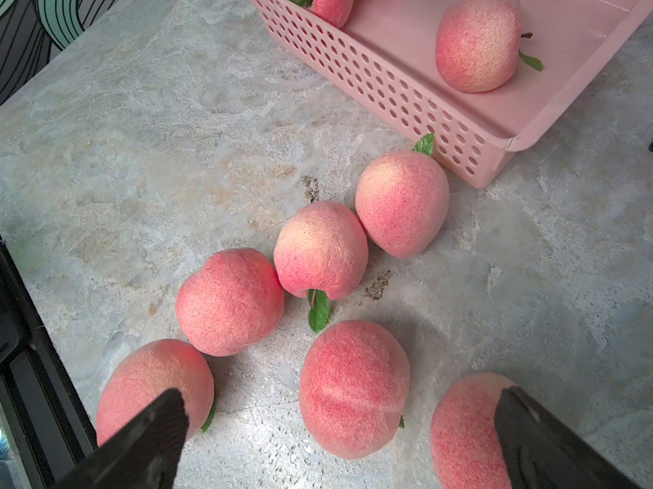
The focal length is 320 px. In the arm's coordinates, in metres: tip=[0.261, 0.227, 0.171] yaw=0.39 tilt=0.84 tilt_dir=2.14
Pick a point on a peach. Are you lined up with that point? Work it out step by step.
Peach: pixel (353, 385)
Going straight down, the gripper lands at: (367, 379)
Error right in the picture ≈ -0.008 m
Error up in the picture ≈ -0.003 m
Picture right, in the arm's axes = (cos(yaw), sin(yaw)) = (cos(0.39), sin(0.39)) = (0.925, 0.380)
Picture up, in the arm's axes = (-sin(yaw), cos(yaw)) = (-0.380, 0.925)
Move = error right * picture right + error up * picture up = -0.008 * (0.925, 0.380) + (-0.003) * (-0.380, 0.925) = (-0.006, -0.006) m
New position = tip + move = (0.261, 0.227) + (-0.006, -0.006) = (0.255, 0.221) m
Length of the move = sqrt((-0.006)^2 + (-0.006)^2) = 0.008 m
Lined up (within 0.02 m)? 0.008 < 0.02, so yes
